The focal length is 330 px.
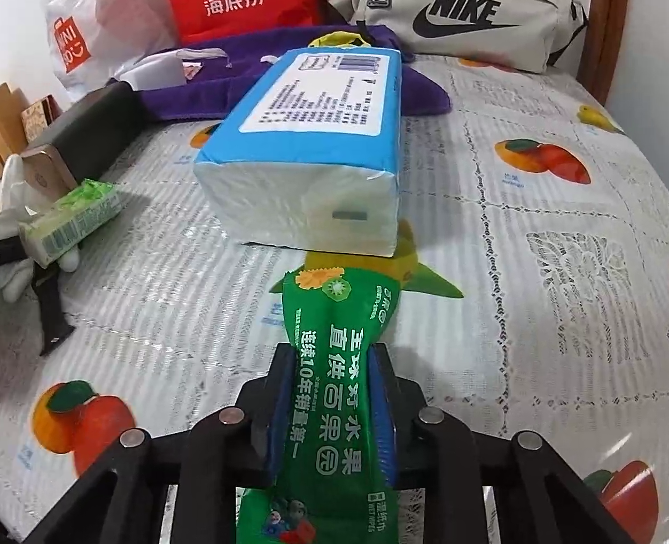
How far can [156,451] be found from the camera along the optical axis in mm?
66

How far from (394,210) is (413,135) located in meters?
0.13

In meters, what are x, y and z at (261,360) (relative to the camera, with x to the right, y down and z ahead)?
(-0.031, 0.037, 0.132)

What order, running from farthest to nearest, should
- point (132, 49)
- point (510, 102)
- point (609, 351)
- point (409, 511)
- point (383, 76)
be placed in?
point (132, 49), point (510, 102), point (383, 76), point (609, 351), point (409, 511)

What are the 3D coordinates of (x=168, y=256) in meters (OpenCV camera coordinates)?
(-0.095, -0.009, 0.172)

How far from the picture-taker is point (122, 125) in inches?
9.72

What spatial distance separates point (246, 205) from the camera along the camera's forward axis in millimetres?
146

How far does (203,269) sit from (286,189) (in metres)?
0.07

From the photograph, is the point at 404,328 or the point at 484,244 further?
the point at 484,244

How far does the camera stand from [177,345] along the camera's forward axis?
138 millimetres

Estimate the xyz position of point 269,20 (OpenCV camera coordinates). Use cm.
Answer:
(-9.1, -35.7, 36.0)

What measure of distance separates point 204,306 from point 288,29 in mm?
407

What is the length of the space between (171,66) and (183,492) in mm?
406

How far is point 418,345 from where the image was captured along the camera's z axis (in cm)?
13.1

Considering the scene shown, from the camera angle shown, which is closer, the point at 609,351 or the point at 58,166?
the point at 609,351

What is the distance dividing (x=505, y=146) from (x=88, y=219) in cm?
30.9

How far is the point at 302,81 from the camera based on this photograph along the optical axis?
0.17m

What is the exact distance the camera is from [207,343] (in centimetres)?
13.8

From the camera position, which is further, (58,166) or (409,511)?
(58,166)

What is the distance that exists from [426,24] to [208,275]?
0.40 metres

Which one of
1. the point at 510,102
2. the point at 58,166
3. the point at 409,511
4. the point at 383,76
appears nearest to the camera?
the point at 409,511

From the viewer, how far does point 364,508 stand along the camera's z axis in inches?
3.33

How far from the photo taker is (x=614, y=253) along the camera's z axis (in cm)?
14.9
